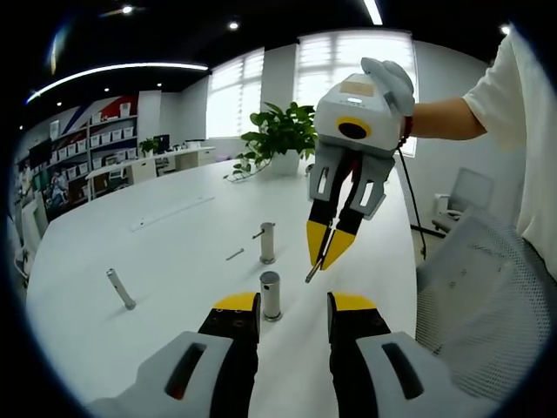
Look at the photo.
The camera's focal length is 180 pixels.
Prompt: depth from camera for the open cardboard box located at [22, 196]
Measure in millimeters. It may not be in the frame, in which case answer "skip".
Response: skip

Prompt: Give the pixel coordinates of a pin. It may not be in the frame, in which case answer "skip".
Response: [271, 295]

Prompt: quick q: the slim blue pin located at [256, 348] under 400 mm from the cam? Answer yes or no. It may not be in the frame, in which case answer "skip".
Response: skip

